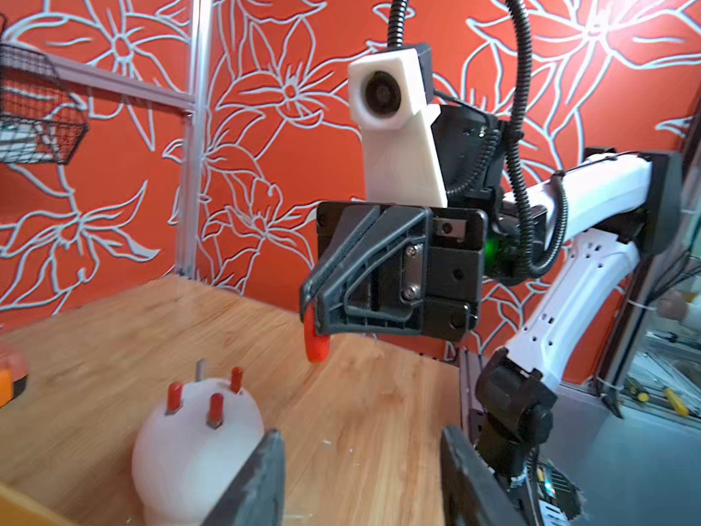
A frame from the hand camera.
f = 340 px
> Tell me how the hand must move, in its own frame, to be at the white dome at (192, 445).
Left by 0.146m, down by 0.190m, forward by 0.132m.
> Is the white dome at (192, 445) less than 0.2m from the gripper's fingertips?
No.
